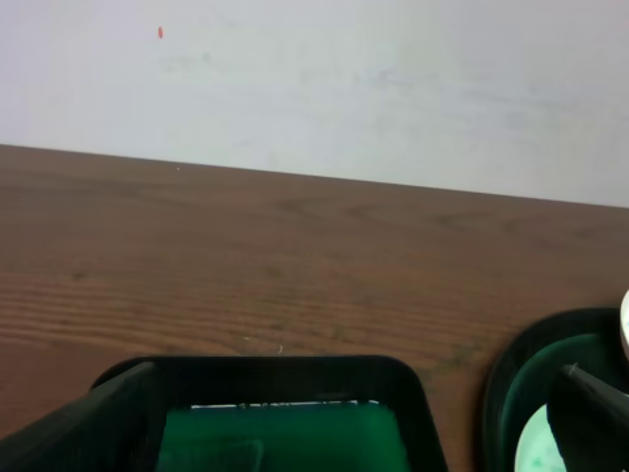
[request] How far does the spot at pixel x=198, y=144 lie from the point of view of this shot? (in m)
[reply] 0.587 meters.
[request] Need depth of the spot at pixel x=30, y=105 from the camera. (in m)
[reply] 0.568 meters.
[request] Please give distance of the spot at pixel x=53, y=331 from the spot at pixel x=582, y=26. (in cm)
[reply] 64.1 centimeters.
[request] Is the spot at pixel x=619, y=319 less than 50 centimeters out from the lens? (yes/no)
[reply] Yes.
